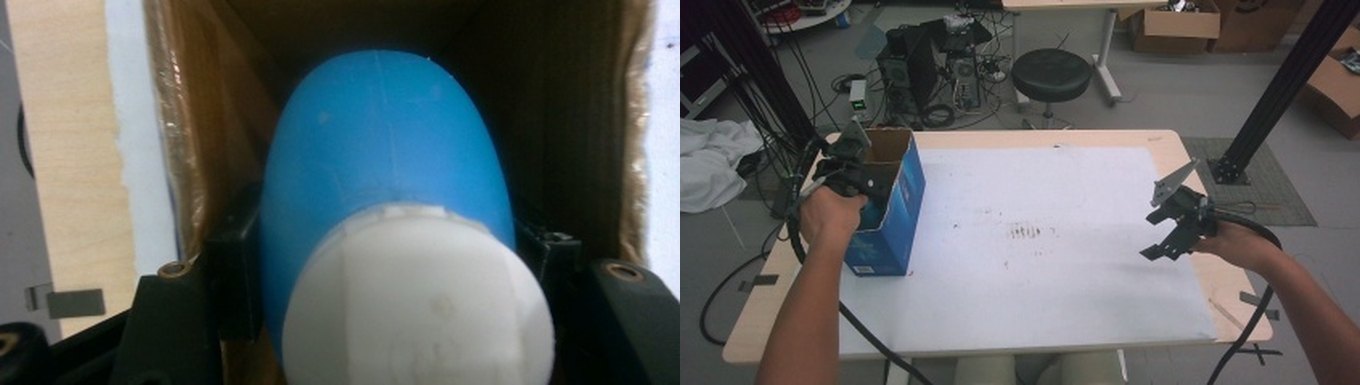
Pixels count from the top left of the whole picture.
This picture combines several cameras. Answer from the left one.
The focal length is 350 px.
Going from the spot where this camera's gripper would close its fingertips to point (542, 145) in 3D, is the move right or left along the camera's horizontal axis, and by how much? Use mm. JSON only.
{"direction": "right", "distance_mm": 49}

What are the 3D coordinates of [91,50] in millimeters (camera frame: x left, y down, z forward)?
(182, -104, 251)

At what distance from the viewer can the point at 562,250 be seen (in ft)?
0.230

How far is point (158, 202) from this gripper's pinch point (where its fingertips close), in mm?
196

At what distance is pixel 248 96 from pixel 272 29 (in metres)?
0.024

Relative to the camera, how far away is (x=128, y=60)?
24.1 cm

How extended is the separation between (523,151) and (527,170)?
14mm

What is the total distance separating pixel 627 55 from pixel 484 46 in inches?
2.35

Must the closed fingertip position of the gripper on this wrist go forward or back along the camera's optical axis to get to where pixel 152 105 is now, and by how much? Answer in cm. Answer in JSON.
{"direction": "forward", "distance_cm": 12.8}

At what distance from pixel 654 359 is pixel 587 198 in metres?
0.035

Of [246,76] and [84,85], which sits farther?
[84,85]

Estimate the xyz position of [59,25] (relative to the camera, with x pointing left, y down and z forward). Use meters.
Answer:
(0.206, -0.121, 0.252)

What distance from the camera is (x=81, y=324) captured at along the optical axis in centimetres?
27.6

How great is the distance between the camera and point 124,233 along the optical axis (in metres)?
0.264

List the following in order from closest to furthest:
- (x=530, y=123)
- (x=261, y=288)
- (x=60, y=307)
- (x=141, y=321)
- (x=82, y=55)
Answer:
(x=141, y=321)
(x=261, y=288)
(x=530, y=123)
(x=82, y=55)
(x=60, y=307)

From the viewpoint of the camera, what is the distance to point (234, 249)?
2.76 inches

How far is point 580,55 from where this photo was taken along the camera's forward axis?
8.2 centimetres

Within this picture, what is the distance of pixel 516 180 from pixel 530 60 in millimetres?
36

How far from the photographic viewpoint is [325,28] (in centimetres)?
11.9

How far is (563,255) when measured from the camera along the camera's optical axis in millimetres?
71

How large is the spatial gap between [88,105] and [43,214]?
9.4cm

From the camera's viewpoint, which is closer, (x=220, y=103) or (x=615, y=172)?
(x=615, y=172)

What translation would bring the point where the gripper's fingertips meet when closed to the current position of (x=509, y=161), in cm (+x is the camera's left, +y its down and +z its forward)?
(-4.7, -1.8, 0.2)

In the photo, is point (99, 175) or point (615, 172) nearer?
point (615, 172)

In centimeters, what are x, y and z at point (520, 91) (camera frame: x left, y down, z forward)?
(-5.6, -3.2, 10.8)

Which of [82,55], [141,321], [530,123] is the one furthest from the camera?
[82,55]

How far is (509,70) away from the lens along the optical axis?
0.114 metres
